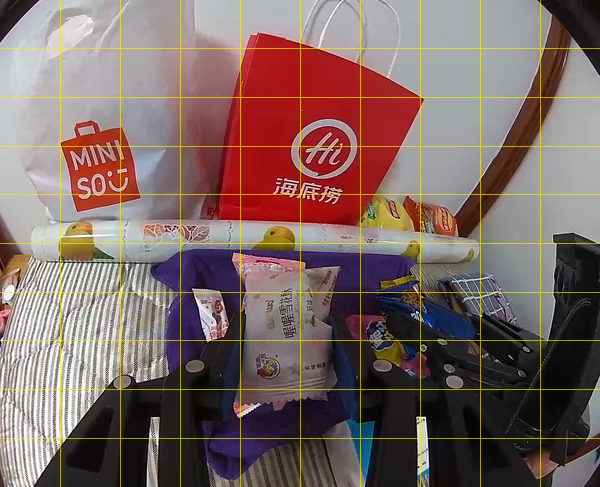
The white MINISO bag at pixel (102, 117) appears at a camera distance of 15.3cm.
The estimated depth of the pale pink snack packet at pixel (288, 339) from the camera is 9.7cm.
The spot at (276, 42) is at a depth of 18.3cm.
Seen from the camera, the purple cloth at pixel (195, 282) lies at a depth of 23.6cm.
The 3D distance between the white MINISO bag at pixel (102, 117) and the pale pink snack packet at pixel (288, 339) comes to 24.5cm.
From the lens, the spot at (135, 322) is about 21.1cm away.
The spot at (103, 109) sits 14.8cm from the camera.
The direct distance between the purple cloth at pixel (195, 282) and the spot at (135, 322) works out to 8.3cm.
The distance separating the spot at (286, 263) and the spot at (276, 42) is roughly 23.7cm.
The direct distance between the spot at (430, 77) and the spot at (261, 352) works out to 50.2cm.
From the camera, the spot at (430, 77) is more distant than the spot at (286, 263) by 6.3cm.
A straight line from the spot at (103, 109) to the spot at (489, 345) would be 38.8cm long.
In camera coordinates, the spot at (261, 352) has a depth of 9.5cm.
